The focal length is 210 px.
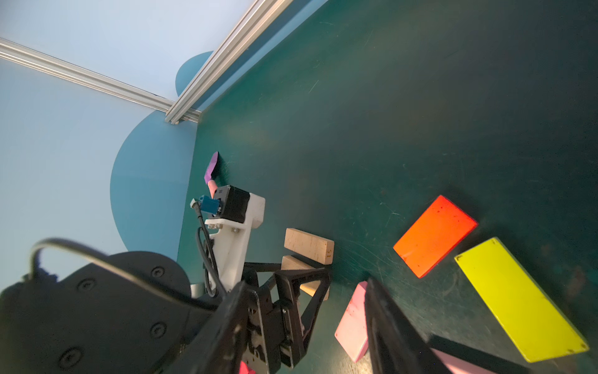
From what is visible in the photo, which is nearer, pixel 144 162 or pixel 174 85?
pixel 174 85

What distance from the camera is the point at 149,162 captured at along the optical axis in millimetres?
677

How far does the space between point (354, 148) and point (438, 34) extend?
131 mm

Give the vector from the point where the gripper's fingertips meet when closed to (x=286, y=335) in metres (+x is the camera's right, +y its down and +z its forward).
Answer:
(-0.011, 0.072, 0.074)

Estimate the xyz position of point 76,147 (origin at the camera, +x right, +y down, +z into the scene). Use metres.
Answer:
(-0.617, -0.061, 0.577)

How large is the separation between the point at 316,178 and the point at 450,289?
0.575ft

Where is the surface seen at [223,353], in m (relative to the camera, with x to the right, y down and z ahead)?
(-0.026, 0.057, 0.071)

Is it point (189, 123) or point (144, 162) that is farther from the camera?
point (189, 123)

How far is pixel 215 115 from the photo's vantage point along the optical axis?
0.64 meters

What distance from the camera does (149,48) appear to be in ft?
1.62

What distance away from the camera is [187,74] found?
0.57 metres

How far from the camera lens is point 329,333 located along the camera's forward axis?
0.24 meters

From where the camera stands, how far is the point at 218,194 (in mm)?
207

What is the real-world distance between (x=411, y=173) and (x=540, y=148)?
8.4 cm

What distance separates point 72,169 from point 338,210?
73.6 cm

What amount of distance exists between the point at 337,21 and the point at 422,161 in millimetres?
241

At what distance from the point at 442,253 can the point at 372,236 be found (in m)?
0.07

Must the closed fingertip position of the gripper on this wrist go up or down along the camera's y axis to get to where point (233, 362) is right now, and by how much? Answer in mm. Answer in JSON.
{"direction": "down", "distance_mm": 17}

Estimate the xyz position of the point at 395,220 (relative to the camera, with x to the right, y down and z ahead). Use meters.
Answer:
(0.092, 0.044, 0.205)

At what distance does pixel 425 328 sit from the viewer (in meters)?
0.17

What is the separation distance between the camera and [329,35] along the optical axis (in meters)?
0.32

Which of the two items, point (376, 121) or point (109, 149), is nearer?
point (376, 121)

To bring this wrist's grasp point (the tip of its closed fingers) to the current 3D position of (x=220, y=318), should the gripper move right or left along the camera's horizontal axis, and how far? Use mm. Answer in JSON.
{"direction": "left", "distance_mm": 26}

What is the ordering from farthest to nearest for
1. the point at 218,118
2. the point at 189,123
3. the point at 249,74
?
1. the point at 189,123
2. the point at 218,118
3. the point at 249,74

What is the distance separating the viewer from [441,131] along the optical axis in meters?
0.19

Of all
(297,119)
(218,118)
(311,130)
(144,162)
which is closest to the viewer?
(311,130)

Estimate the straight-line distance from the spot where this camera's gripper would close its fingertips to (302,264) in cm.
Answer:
17.6
